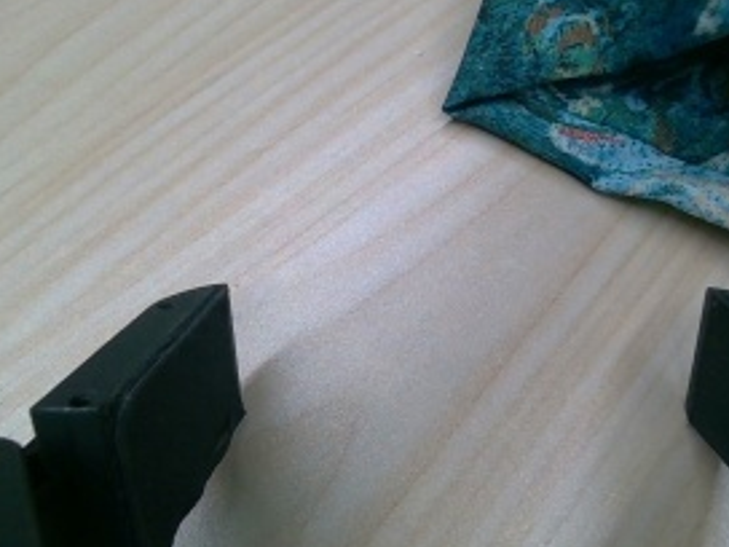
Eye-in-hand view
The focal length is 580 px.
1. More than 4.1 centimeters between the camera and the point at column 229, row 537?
yes
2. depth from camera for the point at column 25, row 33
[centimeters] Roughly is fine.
about 16 centimeters
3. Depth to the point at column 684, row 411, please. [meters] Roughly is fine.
about 0.10 meters
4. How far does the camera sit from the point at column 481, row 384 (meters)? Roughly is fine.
about 0.10 meters
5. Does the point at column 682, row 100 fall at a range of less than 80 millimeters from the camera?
no
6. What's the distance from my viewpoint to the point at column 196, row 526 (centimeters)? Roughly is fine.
about 10 centimeters
